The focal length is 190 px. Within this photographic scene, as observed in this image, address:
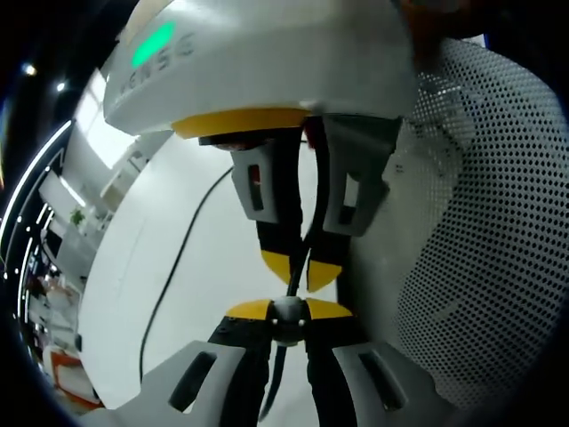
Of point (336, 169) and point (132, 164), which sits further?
point (132, 164)

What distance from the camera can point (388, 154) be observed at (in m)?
0.065

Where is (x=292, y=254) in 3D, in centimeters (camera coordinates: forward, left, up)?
(11.8, -0.4, -2.5)

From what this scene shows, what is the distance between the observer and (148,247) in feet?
1.291

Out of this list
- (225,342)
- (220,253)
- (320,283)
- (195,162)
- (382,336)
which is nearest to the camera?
(225,342)

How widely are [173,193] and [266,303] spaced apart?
549 millimetres

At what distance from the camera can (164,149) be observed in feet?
3.371

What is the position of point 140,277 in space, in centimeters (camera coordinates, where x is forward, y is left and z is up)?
(33.5, 35.5, -15.2)

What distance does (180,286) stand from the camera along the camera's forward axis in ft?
0.919

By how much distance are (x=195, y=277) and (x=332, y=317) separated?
0.901ft

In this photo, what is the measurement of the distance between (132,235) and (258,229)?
0.636 metres

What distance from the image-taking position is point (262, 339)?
0.067 metres

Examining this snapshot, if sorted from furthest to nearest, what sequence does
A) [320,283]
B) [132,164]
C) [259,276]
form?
1. [132,164]
2. [259,276]
3. [320,283]

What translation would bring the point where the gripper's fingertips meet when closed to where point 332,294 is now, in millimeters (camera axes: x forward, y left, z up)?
(81, -48, -31)

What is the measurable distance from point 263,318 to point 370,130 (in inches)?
3.79

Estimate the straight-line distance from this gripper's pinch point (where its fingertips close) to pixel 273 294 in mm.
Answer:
116

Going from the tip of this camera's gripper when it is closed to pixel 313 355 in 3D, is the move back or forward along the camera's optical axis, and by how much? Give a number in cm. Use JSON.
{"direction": "back", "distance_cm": 5.6}

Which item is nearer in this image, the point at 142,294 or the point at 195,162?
the point at 142,294

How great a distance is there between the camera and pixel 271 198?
9.9 cm

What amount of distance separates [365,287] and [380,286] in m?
0.018

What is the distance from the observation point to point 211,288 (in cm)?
25.7

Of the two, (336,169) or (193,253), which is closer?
(336,169)

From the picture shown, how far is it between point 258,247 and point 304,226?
75 millimetres

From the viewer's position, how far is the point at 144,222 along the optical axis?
48.5 centimetres

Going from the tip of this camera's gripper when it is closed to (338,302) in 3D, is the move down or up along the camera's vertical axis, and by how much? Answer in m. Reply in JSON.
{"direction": "down", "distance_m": 0.043}

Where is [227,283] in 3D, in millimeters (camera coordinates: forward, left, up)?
(254, 88, -100)

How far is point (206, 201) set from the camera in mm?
403
